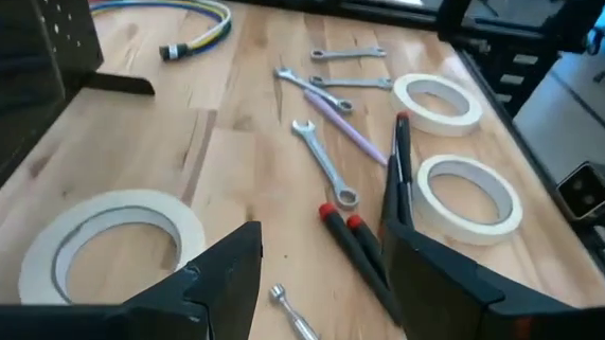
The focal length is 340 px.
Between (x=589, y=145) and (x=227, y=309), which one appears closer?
(x=227, y=309)

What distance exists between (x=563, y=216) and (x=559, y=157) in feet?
6.483

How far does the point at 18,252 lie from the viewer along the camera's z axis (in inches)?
9.23

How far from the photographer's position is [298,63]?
49.1cm

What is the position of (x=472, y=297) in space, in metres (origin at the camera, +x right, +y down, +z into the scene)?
(0.031, 0.023, 0.063)

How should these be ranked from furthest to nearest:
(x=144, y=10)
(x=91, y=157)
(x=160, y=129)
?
1. (x=144, y=10)
2. (x=160, y=129)
3. (x=91, y=157)

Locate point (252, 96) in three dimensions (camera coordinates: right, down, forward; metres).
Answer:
(-0.060, -0.088, 0.414)

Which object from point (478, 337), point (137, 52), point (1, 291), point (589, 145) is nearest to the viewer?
point (478, 337)

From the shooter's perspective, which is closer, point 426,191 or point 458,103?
point 426,191

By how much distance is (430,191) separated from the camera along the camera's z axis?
12.69 inches

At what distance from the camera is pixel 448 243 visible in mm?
302

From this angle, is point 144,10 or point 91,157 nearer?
point 91,157

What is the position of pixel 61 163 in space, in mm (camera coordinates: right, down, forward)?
(-213, -6, 296)

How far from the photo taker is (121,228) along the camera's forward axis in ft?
0.856

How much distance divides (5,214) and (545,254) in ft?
1.480

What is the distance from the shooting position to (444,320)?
0.073 metres

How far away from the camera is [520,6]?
339.7cm

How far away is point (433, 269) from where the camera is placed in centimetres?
7.6

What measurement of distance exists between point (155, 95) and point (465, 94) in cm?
38.9

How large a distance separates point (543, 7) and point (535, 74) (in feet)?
11.686

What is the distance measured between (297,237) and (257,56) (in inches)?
11.89

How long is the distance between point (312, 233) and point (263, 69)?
0.870 feet

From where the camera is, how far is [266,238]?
10.87 inches
